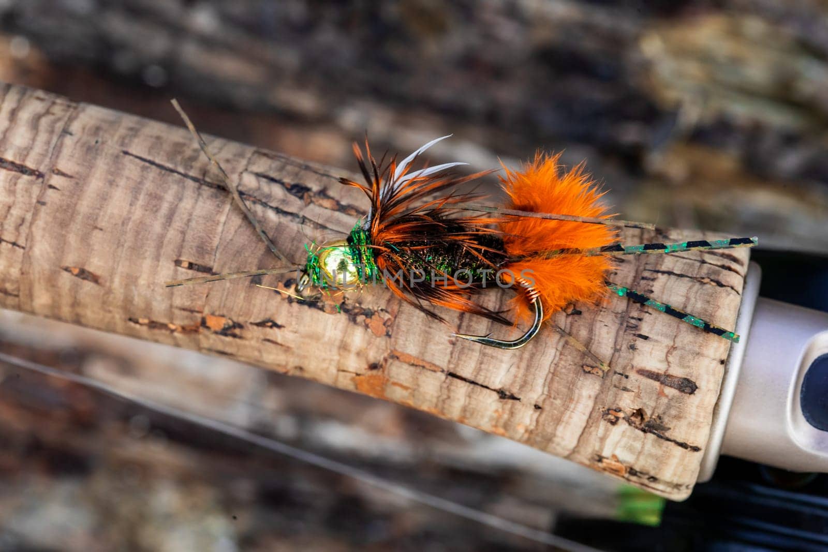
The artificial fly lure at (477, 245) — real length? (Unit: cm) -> around 5.7 cm
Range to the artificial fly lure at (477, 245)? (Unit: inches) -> around 2.8 in
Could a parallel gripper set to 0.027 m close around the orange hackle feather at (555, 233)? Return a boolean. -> true
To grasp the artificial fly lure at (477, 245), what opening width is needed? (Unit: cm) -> around 1.6 cm
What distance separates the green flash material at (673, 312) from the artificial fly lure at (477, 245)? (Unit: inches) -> around 0.8 in
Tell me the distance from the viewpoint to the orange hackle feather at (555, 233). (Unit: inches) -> around 2.8 in
